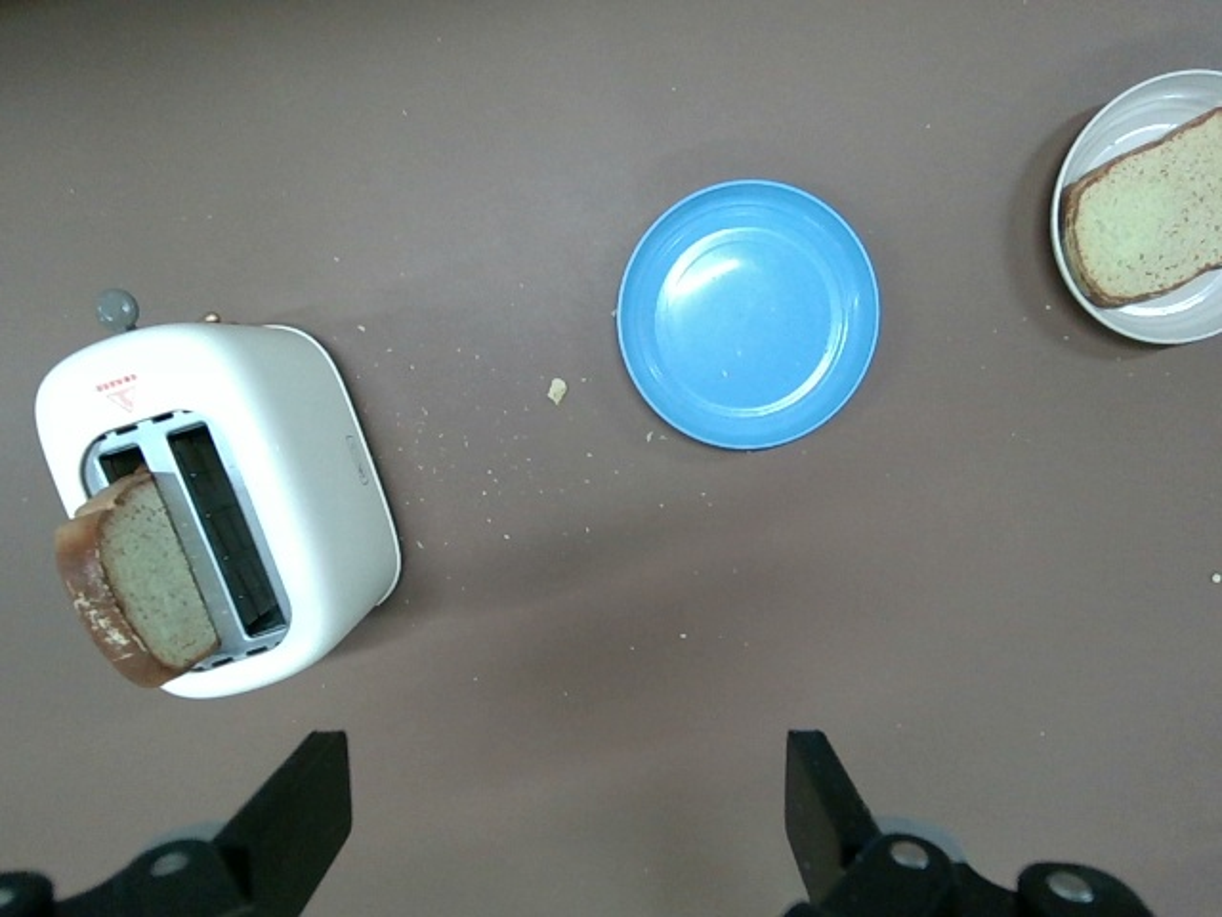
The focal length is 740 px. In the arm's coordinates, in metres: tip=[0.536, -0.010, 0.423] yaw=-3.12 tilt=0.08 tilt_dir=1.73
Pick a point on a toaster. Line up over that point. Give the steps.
Toaster: at (235, 411)
Going straight down, the gripper lands at: (598, 454)
Offset right in the image ≈ -0.203 m
Offset up in the image ≈ 0.053 m
Image right, in the arm's axes = (cos(yaw), sin(yaw)) = (cos(-3.12), sin(-3.12)) = (-1.000, -0.022)
Image up, in the arm's axes = (-sin(yaw), cos(yaw)) = (0.022, -1.000)
Move = offset right × image right + offset up × image up = -0.203 × (-1.000, -0.022) + 0.053 × (0.022, -1.000) = (0.204, -0.049) m
Goal = tip + move = (0.536, -0.010) + (0.204, -0.049) = (0.740, -0.059) m
Length of the move = √(0.204² + (-0.049)²) = 0.210 m
Lined up before the move (within 0.02 m)? 0.210 ≥ 0.02, so no
